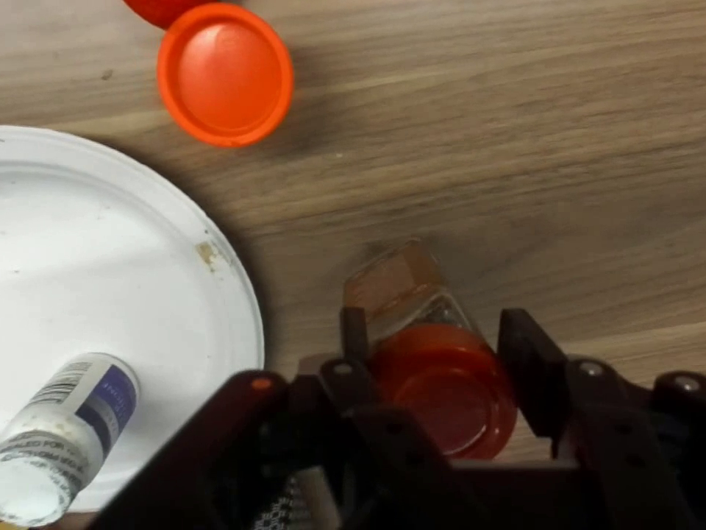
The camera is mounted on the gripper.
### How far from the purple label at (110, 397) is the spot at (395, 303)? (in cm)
17.0 cm.

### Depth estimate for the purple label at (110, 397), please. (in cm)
27.2 cm.

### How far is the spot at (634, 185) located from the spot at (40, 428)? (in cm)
30.7 cm.

